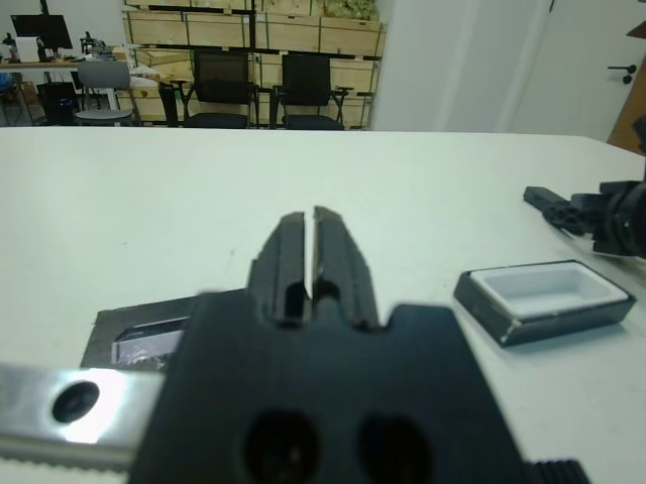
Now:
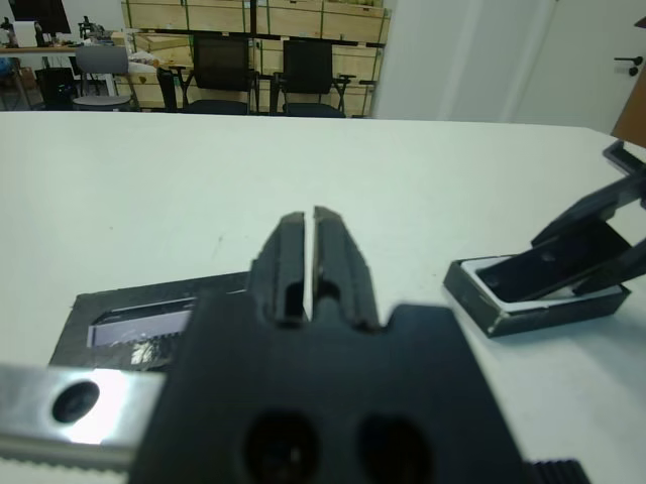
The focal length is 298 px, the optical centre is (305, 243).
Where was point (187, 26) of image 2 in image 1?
[187, 41]
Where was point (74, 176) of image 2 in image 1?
[84, 192]
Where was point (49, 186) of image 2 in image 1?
[60, 201]
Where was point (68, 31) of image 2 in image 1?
[69, 47]
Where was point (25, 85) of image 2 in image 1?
[27, 99]
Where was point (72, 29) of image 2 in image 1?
[73, 45]
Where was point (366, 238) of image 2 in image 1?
[375, 249]
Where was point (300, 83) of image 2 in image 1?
[299, 95]
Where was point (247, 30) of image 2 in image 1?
[247, 45]
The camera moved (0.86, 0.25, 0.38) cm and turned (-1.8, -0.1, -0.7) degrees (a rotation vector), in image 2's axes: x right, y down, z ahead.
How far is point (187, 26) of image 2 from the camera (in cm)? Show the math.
In image 1: (187, 41)
Lens distortion: small
Corrected for the turn = (187, 41) rotated by (1.8, 0.1, 0.7) degrees = (188, 26)
Parallax in x = 188 - 187 = 1 px, too small to triangulate
Estimated depth ≈ 246.4 cm
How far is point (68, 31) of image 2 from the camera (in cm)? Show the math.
In image 1: (69, 47)
Lens distortion: too large to triangulate
Estimated depth ≈ 277.3 cm
